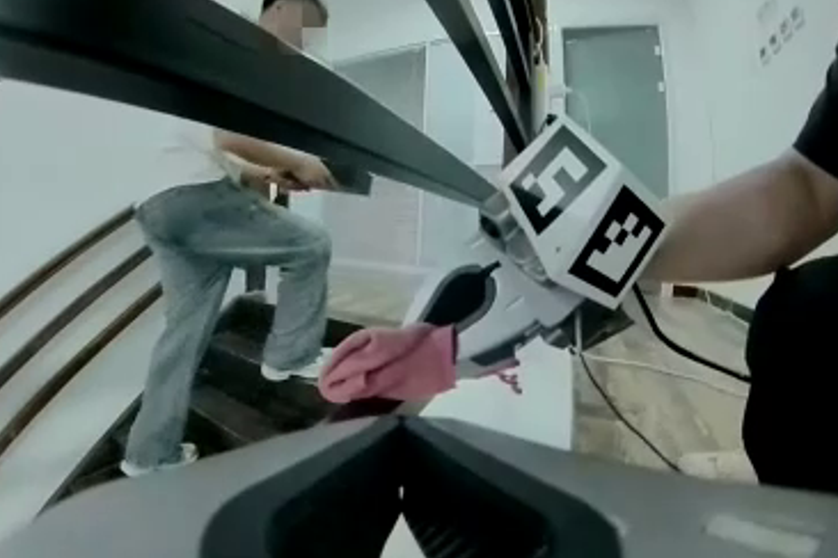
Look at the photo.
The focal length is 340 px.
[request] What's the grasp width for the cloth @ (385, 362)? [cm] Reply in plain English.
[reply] The span of the cloth @ (385, 362) from edge to edge is 4.6 cm.
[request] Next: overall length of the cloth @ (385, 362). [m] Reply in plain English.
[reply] Tip to tip, the cloth @ (385, 362) measures about 0.084 m.
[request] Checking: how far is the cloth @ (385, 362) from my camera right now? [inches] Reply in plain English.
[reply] The cloth @ (385, 362) appears at a camera distance of 8.2 in.
